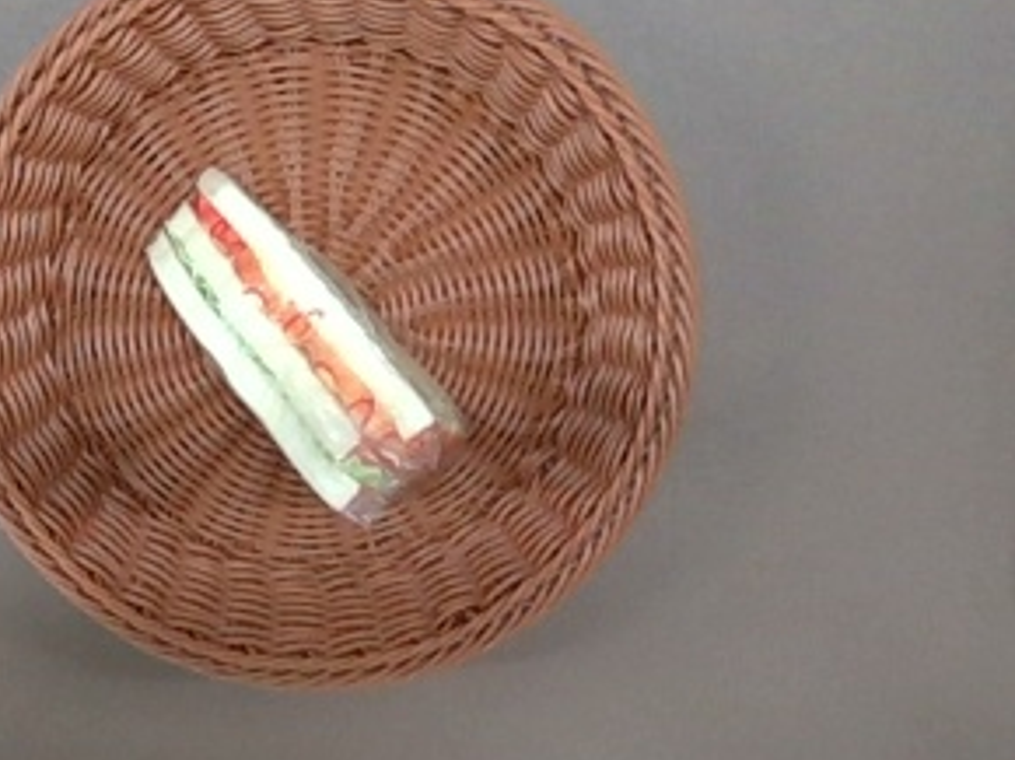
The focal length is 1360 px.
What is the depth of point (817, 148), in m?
0.558
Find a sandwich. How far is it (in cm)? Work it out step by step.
Location: (299, 351)
Endpoints: (238, 392), (350, 291)
Apparent size = √((350 - 238)² + (392 - 291)²) = 151 px
True size ≈ 5.5 cm
Distance from the camera = focal length · true size / apparent size = 1360 · 5.5 / 151 = 49.5 cm
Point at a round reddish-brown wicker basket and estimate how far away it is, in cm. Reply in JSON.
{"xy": [106, 145], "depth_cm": 54.8}
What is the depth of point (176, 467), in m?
0.582
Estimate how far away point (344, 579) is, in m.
0.583
